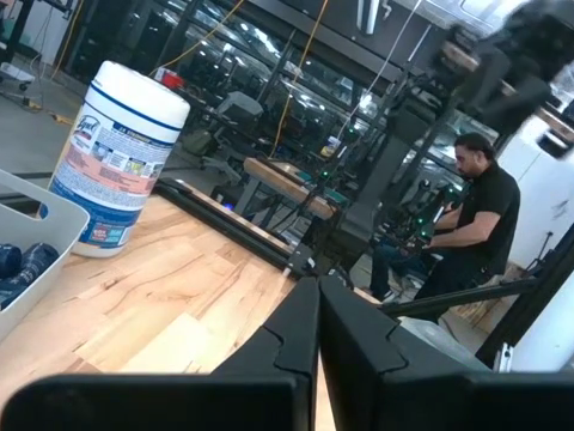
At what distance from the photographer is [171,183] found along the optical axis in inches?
34.12

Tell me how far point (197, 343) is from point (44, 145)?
3.600m

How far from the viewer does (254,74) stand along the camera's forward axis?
4.175 meters

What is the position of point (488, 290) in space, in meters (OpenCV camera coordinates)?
(0.358, 0.133, 0.686)

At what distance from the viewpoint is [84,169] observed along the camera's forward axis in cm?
40.1

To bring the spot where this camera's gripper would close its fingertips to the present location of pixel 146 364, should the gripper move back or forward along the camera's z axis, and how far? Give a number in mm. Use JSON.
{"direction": "forward", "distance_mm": 245}

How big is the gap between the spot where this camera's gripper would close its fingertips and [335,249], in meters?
0.652

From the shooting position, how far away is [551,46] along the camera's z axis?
0.409 m

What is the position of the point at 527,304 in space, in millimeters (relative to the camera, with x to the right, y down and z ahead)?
(429, 158, 685)

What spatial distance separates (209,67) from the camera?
13.915 ft

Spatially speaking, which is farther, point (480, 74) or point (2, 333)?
point (480, 74)

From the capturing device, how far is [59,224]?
0.379 m

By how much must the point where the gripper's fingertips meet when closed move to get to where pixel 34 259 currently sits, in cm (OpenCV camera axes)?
(-22.4, 1.7, 21.4)

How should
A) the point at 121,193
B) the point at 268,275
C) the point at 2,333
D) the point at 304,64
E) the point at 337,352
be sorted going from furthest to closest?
the point at 304,64
the point at 268,275
the point at 121,193
the point at 2,333
the point at 337,352

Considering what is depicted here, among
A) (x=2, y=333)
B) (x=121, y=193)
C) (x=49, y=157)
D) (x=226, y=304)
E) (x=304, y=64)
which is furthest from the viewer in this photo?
(x=304, y=64)

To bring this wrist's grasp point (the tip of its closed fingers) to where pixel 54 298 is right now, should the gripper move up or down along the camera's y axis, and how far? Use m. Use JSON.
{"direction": "down", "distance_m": 0.060}

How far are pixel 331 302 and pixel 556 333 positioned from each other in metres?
4.398

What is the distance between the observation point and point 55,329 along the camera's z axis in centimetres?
33.6

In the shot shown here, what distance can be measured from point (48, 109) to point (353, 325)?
489.8cm

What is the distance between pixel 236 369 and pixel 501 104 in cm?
45.4

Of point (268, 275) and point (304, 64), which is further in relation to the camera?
point (304, 64)

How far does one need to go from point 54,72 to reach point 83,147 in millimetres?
4895

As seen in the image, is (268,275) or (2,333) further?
(268,275)

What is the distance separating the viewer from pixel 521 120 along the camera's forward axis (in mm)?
415

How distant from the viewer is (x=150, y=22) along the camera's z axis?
4293mm

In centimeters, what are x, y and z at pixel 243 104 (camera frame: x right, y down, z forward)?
(-46.4, -117.1, 410.5)

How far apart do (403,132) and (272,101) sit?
3.622 metres
